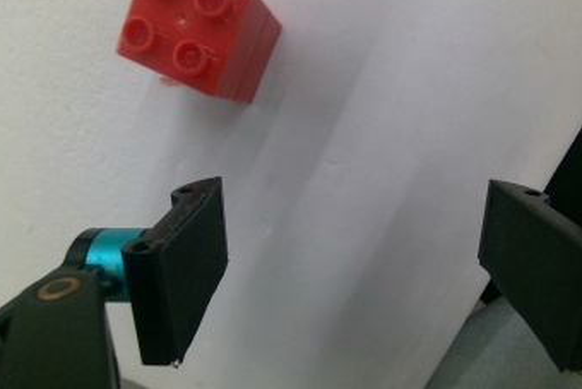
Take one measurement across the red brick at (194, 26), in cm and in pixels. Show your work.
Physical span: about 4.4 cm
Opposite edges: (132, 1), (268, 56)
Apparent span = sqrt((268 - 132)^2 + (56 - 1)^2) = 147 px
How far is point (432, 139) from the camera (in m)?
0.13
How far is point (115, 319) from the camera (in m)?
0.16
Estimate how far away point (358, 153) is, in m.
0.14
